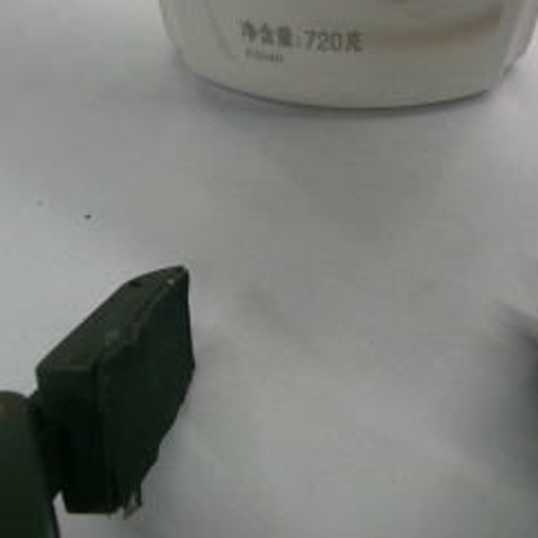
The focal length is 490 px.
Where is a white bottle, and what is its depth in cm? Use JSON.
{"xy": [323, 52], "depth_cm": 11.6}
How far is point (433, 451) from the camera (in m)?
0.095
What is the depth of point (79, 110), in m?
0.137
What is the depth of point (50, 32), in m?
0.153
